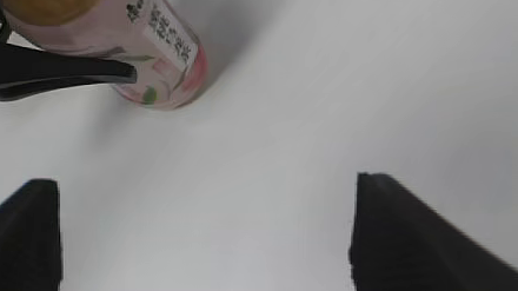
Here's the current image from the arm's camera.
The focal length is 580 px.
Input: How far would the fingers have to move in a straight line to touch the bottle seen at (99,13) (mm)? Format: JSON
Output: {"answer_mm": 124}
